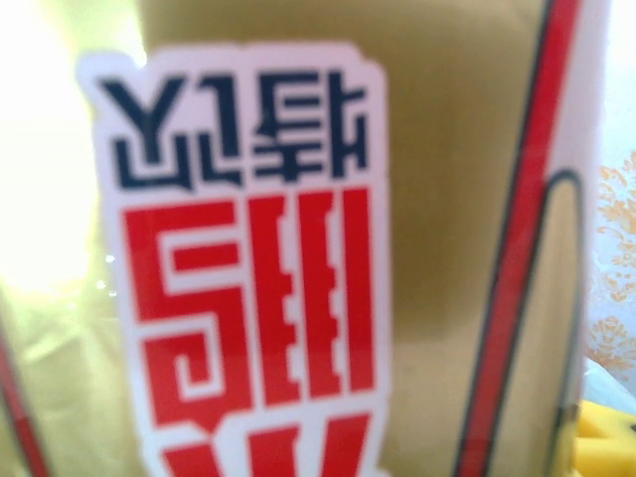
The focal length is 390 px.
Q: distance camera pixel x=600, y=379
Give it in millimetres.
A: 195 mm
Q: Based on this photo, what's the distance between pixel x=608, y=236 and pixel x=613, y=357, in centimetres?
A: 10.2 cm
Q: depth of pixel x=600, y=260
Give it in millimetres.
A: 245 mm
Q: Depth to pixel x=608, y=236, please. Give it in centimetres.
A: 23.4 cm
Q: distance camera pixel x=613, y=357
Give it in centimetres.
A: 27.5 cm
